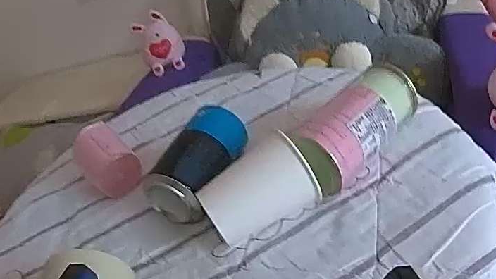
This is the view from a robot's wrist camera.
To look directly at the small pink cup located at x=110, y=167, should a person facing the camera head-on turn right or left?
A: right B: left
A
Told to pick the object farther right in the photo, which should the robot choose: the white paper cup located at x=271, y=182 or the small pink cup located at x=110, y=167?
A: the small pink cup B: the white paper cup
B
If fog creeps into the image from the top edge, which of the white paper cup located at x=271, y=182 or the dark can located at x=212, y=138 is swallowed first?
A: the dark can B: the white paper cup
A
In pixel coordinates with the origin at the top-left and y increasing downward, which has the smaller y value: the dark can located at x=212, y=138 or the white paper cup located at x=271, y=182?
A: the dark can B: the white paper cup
A
